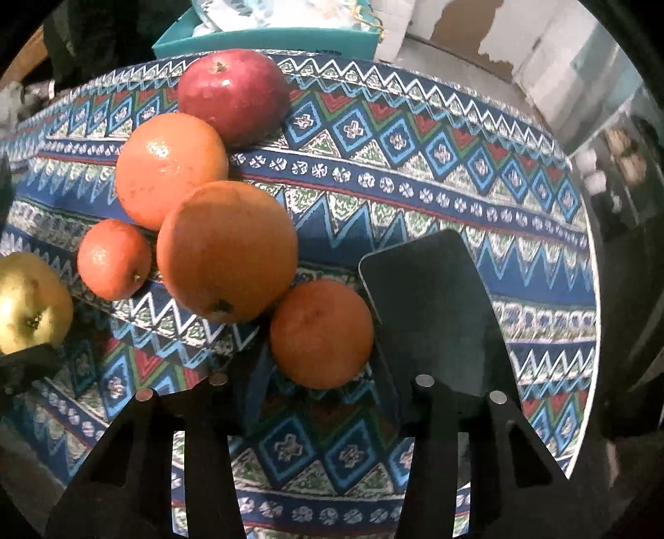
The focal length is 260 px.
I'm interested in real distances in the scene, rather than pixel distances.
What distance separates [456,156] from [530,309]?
128 mm

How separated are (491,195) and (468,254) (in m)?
0.065

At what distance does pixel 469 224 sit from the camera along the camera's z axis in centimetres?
15.5

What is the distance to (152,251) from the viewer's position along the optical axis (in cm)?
13.3

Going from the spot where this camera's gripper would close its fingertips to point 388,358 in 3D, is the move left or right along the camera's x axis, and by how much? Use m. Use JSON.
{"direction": "right", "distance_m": 0.024}

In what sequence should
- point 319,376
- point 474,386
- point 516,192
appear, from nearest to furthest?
point 319,376
point 474,386
point 516,192

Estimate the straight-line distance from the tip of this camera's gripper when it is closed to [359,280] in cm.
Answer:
3.8

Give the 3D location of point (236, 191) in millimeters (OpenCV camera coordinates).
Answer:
(-32, -29, 90)

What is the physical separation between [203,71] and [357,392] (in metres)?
0.203

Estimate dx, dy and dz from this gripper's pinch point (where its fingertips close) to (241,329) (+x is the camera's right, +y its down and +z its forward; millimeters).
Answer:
(-44, -4, 1)

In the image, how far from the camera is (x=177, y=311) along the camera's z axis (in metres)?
0.129

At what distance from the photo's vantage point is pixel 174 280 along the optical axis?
0.285 feet

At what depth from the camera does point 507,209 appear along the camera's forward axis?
0.155 m

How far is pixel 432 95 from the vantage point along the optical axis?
0.161m

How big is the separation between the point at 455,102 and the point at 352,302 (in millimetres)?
197

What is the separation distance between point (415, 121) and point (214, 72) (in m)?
0.148

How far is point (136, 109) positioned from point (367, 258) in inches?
9.51

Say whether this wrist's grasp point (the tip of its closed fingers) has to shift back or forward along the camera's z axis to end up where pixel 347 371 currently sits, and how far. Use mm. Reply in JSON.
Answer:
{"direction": "back", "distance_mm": 40}

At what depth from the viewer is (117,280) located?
9.9 cm

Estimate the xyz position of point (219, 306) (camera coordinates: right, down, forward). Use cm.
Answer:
(-3.9, 1.5, 9.2)

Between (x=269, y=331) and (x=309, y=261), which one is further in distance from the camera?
(x=309, y=261)

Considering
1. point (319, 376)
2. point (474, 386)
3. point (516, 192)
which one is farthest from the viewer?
point (516, 192)

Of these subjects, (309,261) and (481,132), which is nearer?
(309,261)

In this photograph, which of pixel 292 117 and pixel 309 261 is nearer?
pixel 309 261

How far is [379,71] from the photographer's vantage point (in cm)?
15.9

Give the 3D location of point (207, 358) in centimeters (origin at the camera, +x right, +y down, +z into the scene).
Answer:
(-6.2, 4.9, 12.2)

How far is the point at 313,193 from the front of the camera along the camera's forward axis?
6.12 inches
